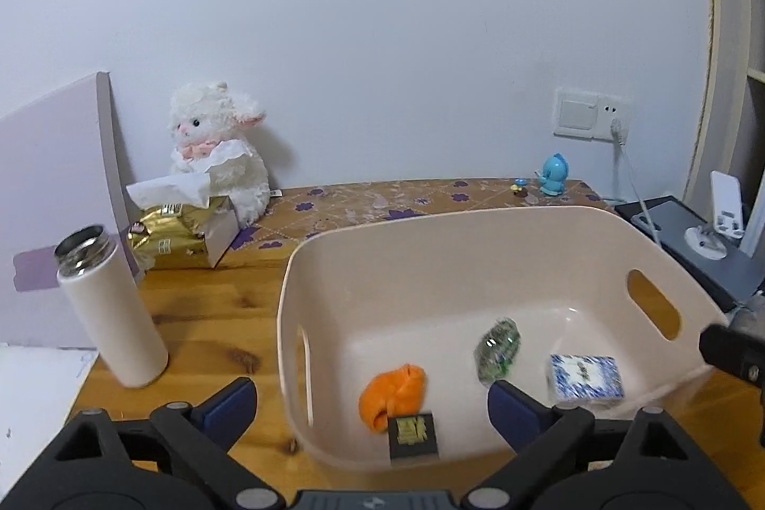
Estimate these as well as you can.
Question: If the camera faces along -z, as in OpenGL, which would have the smaller z coordinate, the white plush lamb or the green seed packet at (498, 349)?
Answer: the white plush lamb

Question: If someone wrongly assumed the green seed packet at (498, 349) and the blue figurine were equally far from the camera, would they underestimate or overestimate how big the blue figurine is compared with the green seed packet at (498, 349)?
Answer: underestimate

Question: If the wrist camera were aimed at the white steel-topped bottle at (109, 309), which way should it pan to aim at the green seed packet at (498, 349), left or right?
Answer: right

Question: With x increasing toward the image's left edge, which of the blue figurine or the white plush lamb has the larger x?
Answer: the white plush lamb

Question: With focus locked on the white plush lamb, does the orange cloth toy sit behind the focus or in front of the focus?
Answer: in front of the focus

Question: Turning the camera which way, left or right, would succeed in moving the gold tissue box at (178, 233) toward the centre of the frame?
Answer: left

